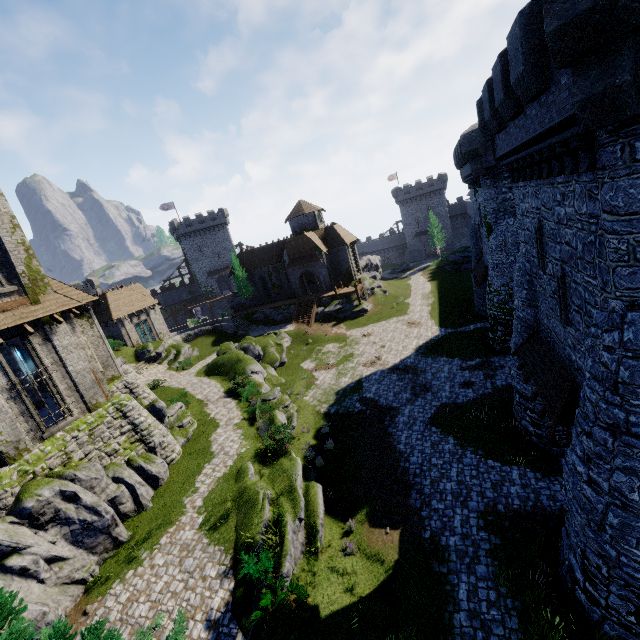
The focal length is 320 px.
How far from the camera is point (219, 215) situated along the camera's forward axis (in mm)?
67188

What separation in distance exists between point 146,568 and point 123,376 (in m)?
13.0

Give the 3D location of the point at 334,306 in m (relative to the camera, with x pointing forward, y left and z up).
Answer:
(43.53, -1.97, 1.84)

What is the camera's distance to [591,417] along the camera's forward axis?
343 inches

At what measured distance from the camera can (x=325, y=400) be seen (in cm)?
2623

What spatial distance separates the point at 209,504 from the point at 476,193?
30.6 m

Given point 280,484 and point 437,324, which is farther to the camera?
point 437,324

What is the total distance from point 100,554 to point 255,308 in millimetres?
39536

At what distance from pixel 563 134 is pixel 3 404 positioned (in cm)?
2258

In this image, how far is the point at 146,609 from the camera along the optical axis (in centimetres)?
1213

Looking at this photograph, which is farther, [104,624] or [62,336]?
[62,336]

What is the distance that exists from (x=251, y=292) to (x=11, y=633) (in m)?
52.0

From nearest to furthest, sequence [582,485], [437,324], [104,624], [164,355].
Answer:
[104,624] < [582,485] < [437,324] < [164,355]

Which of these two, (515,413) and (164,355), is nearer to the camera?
(515,413)

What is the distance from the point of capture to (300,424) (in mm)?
23406

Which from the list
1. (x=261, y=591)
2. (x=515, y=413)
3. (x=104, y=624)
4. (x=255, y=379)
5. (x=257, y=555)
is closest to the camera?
(x=104, y=624)

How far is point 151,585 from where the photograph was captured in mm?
12883

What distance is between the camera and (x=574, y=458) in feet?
31.5

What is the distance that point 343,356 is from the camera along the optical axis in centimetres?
3372

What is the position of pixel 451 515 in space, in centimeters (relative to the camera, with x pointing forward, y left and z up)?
(1437, -590, -878)

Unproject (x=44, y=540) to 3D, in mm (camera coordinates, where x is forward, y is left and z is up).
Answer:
(13258, 11414, -9135)

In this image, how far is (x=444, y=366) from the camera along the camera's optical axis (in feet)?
87.7

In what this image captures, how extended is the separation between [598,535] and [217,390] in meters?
25.2
